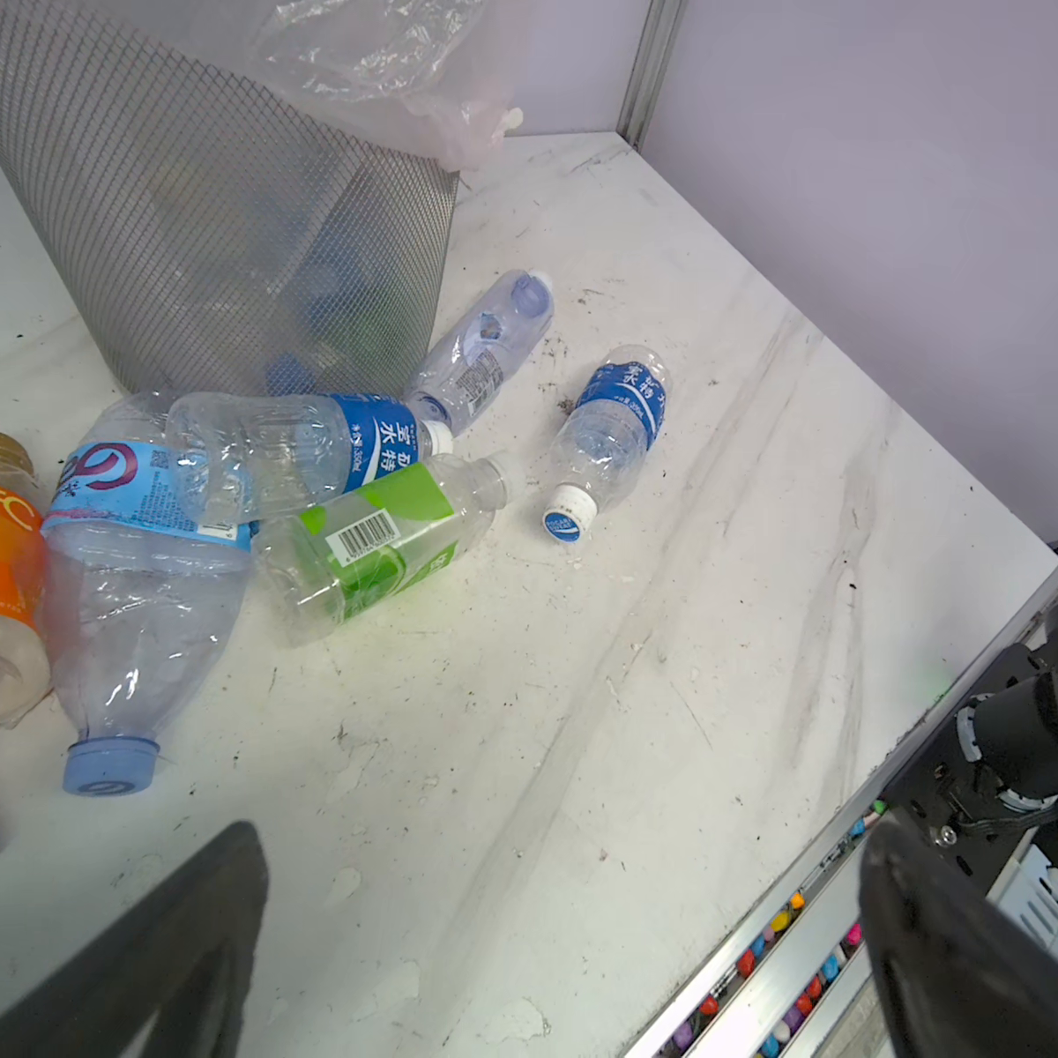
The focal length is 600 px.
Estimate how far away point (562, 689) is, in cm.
35.7
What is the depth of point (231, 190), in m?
0.255
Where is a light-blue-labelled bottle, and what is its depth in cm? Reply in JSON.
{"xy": [599, 450], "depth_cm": 39.9}
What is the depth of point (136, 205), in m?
0.258
